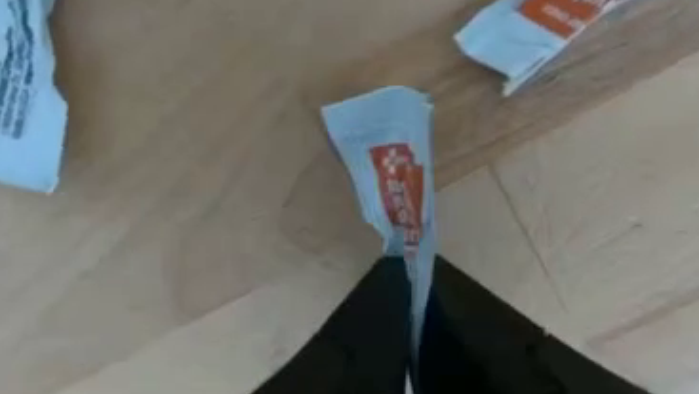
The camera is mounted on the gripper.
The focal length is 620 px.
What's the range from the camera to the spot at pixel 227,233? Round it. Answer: 10 centimeters
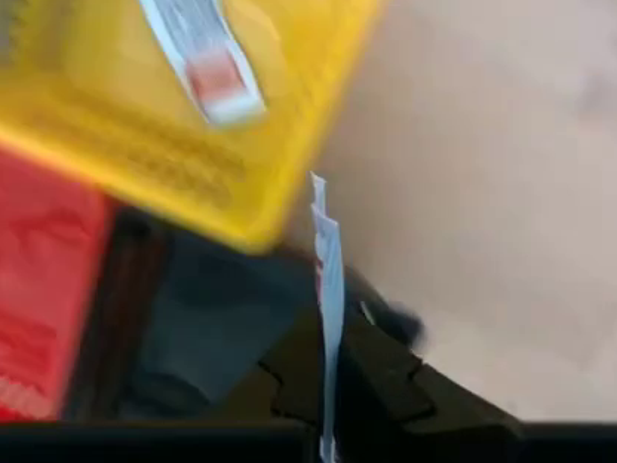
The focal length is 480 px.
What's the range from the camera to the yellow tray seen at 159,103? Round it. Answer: 19 centimeters
